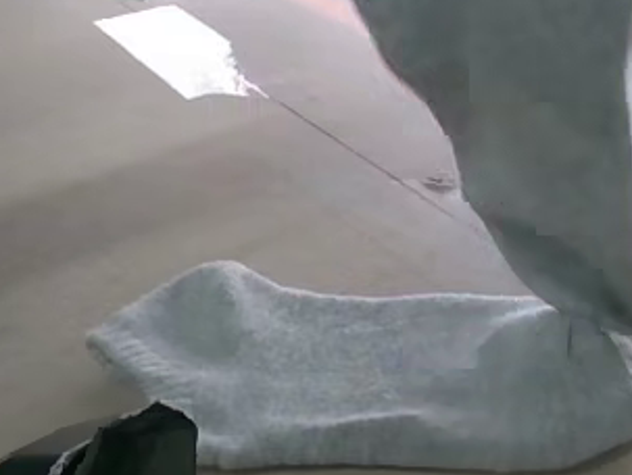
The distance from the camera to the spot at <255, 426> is 23.8 centimeters.
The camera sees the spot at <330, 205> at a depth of 35.0 centimeters.
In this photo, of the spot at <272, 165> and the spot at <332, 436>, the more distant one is the spot at <272, 165>.
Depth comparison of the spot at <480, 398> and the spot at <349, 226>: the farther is the spot at <349, 226>.
